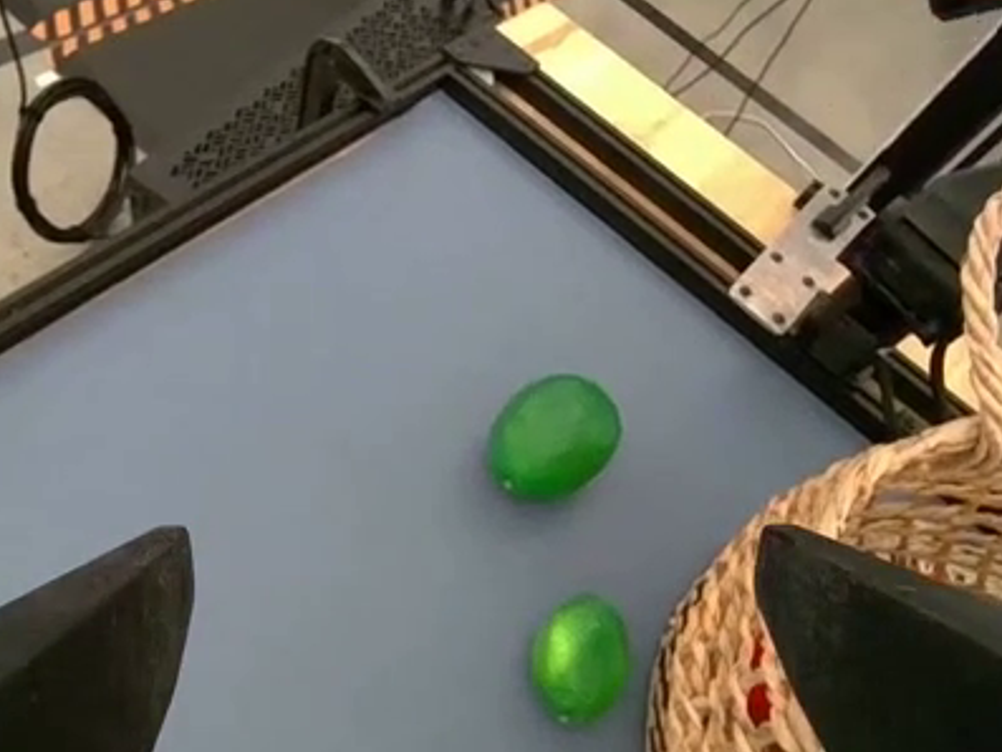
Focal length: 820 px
> Width across the green lime located at column 556, row 427, please.
~8.3 centimetres
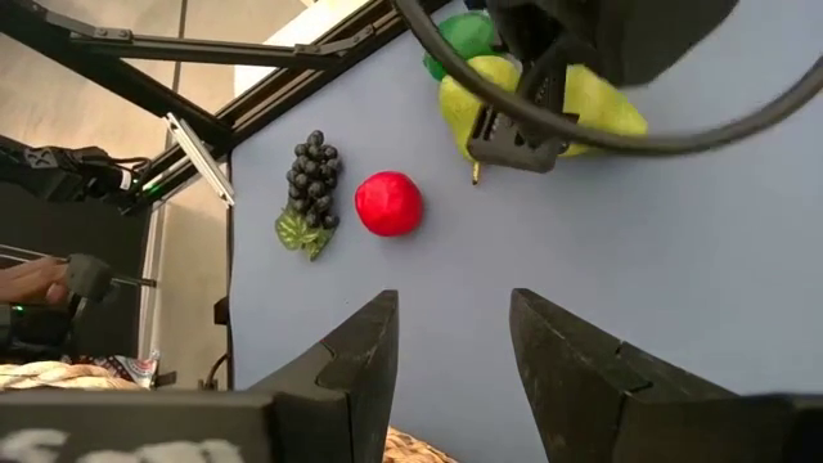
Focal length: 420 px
> Width across the red apple located at column 387, row 197, please.
~6.6 centimetres
